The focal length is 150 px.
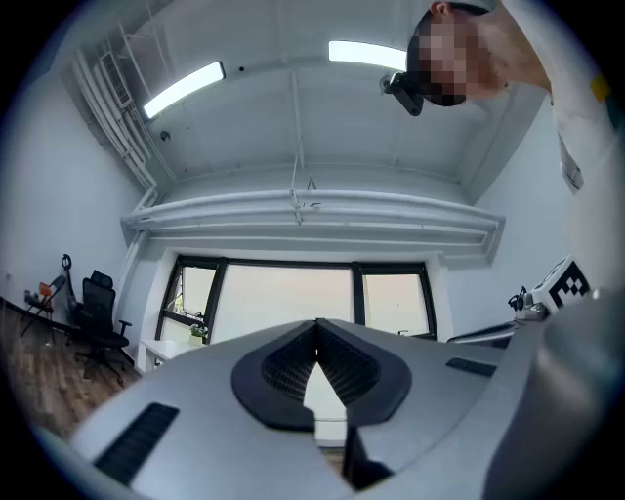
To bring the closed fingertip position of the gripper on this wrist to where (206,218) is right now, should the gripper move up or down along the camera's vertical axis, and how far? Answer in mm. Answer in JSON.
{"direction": "up", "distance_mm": 388}

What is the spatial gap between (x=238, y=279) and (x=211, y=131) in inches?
85.96

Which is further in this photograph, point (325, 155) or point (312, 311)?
point (325, 155)

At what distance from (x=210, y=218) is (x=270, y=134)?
4.551 ft

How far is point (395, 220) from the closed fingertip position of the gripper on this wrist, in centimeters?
145.5

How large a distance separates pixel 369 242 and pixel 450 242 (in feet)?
3.734

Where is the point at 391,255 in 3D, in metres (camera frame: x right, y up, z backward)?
(0.831, -0.065, -1.510)

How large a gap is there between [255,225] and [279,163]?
1181mm

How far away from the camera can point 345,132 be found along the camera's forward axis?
163.4cm

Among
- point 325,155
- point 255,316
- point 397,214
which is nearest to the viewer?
point 397,214

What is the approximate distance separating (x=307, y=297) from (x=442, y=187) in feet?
8.676

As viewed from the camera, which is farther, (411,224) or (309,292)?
(309,292)

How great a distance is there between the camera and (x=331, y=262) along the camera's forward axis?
5.652ft

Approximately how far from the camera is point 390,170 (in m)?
1.990

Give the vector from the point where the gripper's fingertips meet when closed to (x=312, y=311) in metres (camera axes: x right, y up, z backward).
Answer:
(-0.030, -0.614, -1.415)

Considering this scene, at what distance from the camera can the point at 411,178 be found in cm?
191.6

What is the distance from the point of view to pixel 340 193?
1.113m

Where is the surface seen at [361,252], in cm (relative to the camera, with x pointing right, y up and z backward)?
(47.7, -3.1, -146.7)

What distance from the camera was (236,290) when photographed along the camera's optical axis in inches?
64.52

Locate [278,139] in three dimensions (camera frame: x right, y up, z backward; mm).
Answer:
(-505, 1541, -1749)

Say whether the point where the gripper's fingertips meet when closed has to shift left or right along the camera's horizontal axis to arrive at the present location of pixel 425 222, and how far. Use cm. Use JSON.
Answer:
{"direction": "right", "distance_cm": 112.3}

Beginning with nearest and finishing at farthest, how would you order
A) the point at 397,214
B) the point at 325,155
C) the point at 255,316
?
1. the point at 397,214
2. the point at 255,316
3. the point at 325,155

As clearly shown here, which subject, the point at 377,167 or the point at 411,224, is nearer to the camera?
the point at 411,224

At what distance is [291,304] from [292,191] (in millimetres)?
1158

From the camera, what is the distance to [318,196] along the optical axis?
3.722 ft

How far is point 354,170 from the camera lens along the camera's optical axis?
1.974 metres

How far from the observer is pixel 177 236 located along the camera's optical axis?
65.09 inches
